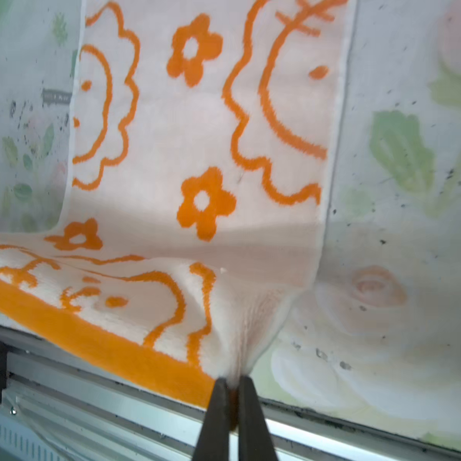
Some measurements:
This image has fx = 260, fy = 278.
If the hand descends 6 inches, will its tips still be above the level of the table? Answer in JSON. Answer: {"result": false}
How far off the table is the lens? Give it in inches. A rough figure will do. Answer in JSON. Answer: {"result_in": 7}
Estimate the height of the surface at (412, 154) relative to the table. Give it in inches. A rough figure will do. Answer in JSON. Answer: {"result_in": 0}
